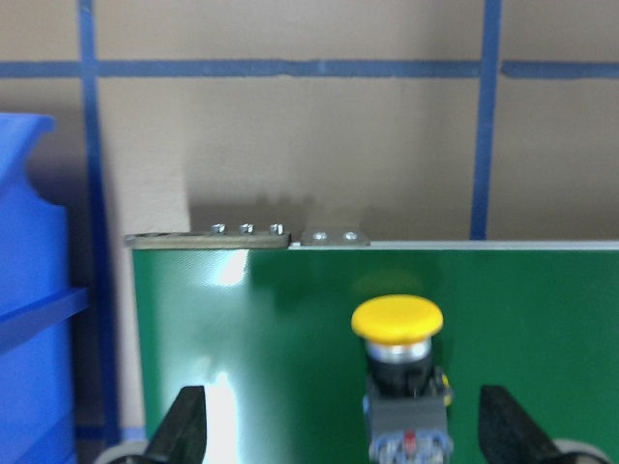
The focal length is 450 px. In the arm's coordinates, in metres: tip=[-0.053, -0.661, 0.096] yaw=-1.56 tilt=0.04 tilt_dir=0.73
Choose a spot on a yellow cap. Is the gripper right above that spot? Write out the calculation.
Yellow cap: at (390, 319)
Going straight down, the gripper lands at: (341, 339)
Error right in the image ≈ 0.023 m
Error up in the image ≈ 0.013 m
Image right, in the arm's axes = (cos(yaw), sin(yaw)) = (cos(-1.56), sin(-1.56)) = (0.011, -1.000)
Image up, in the arm's axes = (-sin(yaw), cos(yaw)) = (1.000, 0.011)
Move = error right × image right + error up × image up = 0.023 × (0.011, -1.000) + 0.013 × (1.000, 0.011) = (0.013, -0.023) m
Goal = tip + move = (-0.053, -0.661) + (0.013, -0.023) = (-0.040, -0.684) m
Distance to move = √(0.013² + (-0.023)²) = 0.026 m
Lined up (within 0.02 m)? 0.026 ≥ 0.02, so no
